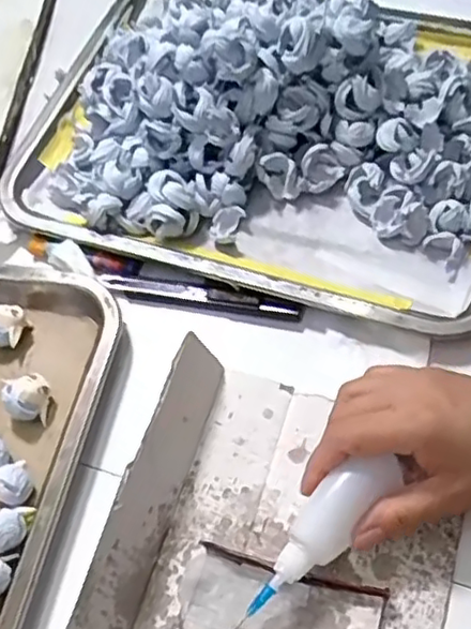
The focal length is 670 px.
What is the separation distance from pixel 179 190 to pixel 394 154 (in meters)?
0.139

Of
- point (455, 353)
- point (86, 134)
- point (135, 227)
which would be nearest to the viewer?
point (455, 353)

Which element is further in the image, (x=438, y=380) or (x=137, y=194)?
(x=137, y=194)

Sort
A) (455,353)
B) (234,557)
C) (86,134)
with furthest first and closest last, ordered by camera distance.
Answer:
(86,134) → (455,353) → (234,557)

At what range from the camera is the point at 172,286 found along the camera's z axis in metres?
0.437

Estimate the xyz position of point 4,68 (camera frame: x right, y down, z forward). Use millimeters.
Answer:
(-171, -181, 547)

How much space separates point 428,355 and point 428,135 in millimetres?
142

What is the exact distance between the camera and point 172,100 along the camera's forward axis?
45.0cm

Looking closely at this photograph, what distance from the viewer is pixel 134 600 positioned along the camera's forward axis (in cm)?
33.0

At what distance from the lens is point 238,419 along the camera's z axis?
38.6cm

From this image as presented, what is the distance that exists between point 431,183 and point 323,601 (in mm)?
262

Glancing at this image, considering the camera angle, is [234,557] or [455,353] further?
[455,353]

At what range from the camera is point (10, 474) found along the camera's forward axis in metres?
0.366

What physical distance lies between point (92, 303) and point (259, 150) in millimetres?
146

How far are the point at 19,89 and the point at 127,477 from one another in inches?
13.58

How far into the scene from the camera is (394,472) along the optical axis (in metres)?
0.321

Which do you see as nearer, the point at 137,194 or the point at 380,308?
the point at 380,308

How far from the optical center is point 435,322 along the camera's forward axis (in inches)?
15.21

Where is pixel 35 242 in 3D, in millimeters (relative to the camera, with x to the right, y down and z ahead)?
(-132, -45, 465)

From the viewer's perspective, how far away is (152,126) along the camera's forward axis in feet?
1.467

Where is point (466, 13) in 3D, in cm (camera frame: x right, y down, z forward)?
(16.7, -21.4, 50.6)

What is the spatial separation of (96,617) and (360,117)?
32.8 cm

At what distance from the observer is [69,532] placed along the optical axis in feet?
1.209
